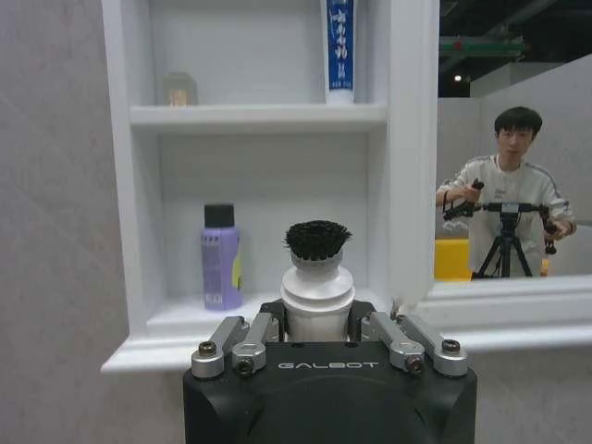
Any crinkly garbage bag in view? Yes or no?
no
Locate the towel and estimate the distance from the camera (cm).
not in frame
Point to a blue-and-white tube.
(339, 47)
How far back from the lens is the purple bottle, in cm?
about 40.6 cm
